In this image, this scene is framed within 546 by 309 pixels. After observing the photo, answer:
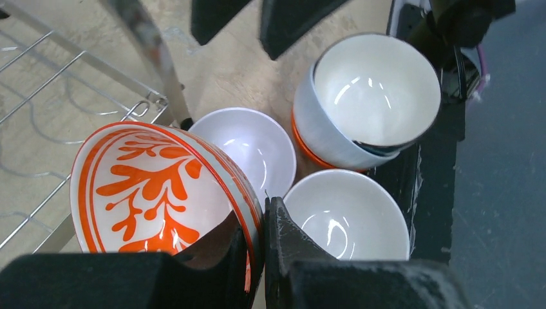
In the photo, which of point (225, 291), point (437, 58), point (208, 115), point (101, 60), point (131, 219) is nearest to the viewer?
point (225, 291)

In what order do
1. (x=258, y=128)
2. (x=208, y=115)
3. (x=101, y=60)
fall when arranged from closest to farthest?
(x=208, y=115) → (x=258, y=128) → (x=101, y=60)

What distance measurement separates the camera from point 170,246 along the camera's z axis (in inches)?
6.39

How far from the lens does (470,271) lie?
0.307 metres

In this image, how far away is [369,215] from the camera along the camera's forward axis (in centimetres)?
26.1

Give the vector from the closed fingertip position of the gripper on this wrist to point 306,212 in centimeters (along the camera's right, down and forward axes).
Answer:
(3.5, 2.7, 11.1)

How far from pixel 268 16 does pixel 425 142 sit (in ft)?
1.019

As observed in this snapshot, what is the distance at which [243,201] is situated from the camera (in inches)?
4.26

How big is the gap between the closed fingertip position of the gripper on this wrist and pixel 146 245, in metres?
0.075

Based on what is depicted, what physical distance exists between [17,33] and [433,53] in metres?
0.503

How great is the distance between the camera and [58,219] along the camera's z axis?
266 mm

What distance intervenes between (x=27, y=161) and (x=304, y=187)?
282mm

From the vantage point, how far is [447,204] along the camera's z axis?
0.329 m

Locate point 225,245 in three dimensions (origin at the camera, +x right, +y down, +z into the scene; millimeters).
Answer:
(-16, 28, 87)

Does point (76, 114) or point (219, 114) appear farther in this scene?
point (76, 114)

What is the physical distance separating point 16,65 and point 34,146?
0.105 m

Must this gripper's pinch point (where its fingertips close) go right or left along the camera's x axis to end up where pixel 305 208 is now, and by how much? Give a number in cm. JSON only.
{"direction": "right", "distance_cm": 3.4}

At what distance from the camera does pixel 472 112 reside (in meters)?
0.383

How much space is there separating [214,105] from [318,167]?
145 millimetres

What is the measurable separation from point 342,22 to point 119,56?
0.311 m

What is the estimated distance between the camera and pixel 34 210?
0.871 ft

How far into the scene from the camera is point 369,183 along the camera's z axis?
0.243 m

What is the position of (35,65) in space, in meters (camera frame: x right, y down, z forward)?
(-0.278, -0.105, 0.314)

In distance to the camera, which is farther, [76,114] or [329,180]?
[76,114]

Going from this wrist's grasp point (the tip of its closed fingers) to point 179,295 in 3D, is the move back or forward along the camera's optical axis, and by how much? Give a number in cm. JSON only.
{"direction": "back", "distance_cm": 10.5}

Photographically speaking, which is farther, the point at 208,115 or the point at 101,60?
the point at 101,60

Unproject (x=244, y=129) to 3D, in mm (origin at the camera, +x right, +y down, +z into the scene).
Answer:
(-34, -29, 296)
